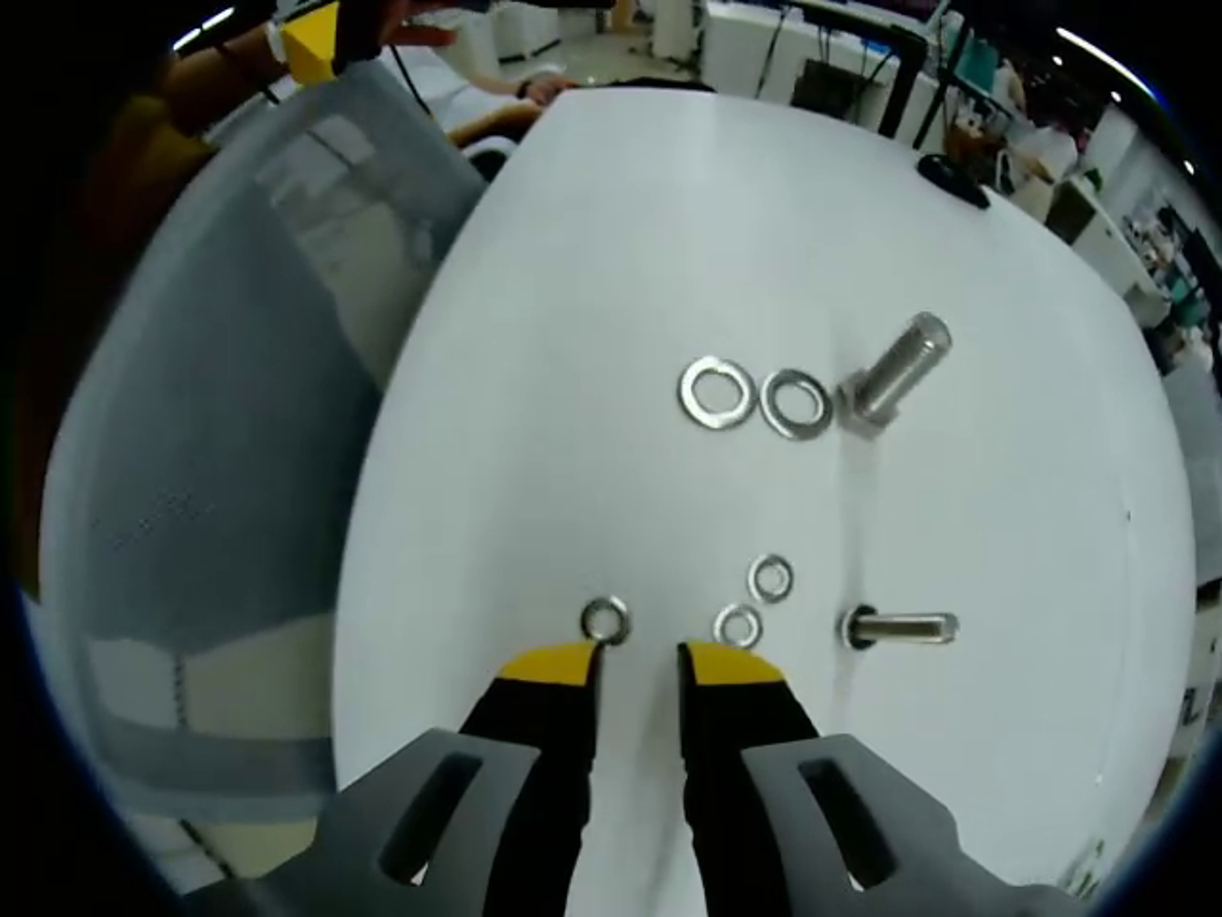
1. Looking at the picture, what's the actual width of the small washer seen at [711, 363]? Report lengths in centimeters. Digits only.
3.5
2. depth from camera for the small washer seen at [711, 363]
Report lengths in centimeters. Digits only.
17.9
